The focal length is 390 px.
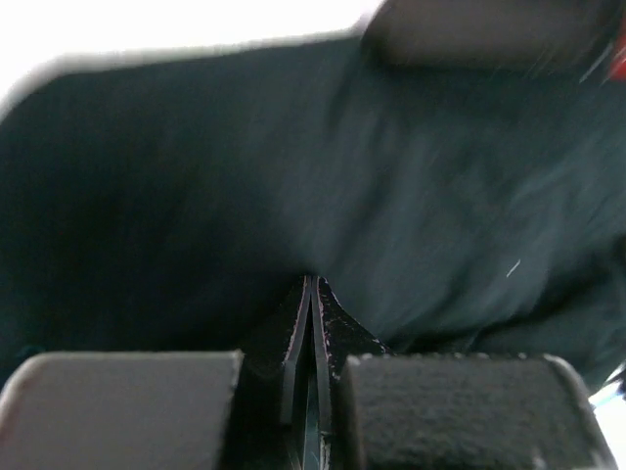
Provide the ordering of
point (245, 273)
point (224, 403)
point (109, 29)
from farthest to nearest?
point (245, 273) > point (109, 29) > point (224, 403)

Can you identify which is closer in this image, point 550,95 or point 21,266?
point 21,266

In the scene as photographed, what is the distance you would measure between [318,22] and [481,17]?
0.176 feet

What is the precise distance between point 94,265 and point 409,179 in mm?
128

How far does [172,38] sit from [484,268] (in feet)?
0.564

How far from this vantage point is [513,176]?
182 mm

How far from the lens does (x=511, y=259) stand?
0.202 meters

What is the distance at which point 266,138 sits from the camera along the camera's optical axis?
142 mm

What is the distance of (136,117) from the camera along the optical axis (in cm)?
12.7

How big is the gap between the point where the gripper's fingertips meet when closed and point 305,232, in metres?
0.022

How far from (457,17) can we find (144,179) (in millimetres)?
119

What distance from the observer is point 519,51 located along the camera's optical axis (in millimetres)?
116

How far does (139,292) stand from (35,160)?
56mm

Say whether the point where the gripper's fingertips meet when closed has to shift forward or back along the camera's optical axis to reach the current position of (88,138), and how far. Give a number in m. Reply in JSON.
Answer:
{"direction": "back", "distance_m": 0.024}

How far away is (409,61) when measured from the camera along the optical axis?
141 millimetres

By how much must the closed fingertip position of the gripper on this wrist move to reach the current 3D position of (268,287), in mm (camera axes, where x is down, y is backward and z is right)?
(2, -12, -14)

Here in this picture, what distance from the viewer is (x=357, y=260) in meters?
0.168

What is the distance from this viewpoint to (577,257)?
224 mm

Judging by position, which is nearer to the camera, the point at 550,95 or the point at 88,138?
the point at 88,138

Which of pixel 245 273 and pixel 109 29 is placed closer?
pixel 109 29

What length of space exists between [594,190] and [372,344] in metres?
0.191

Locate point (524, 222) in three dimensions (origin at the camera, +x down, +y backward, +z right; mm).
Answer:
(-10, -196, 113)

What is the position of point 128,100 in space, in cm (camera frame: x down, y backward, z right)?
(-4.6, -12.6, -5.7)

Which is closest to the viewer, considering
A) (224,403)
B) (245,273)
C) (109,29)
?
(224,403)

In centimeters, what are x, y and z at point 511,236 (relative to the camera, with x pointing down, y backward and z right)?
(-0.3, -19.6, 10.6)

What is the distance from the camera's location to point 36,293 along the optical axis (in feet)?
0.446

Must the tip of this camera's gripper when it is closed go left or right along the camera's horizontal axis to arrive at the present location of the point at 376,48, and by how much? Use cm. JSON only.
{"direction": "right", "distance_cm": 2.9}
